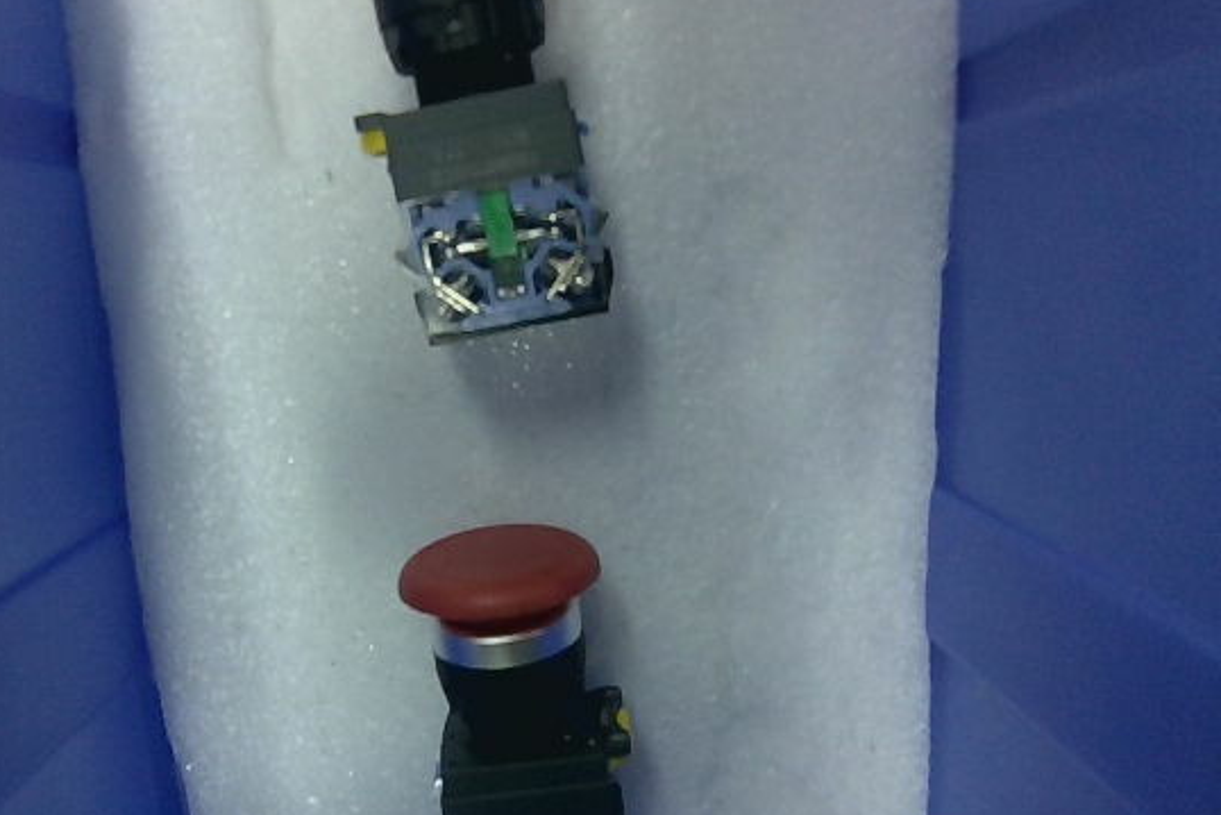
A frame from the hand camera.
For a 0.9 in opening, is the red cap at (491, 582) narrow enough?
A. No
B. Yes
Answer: A.
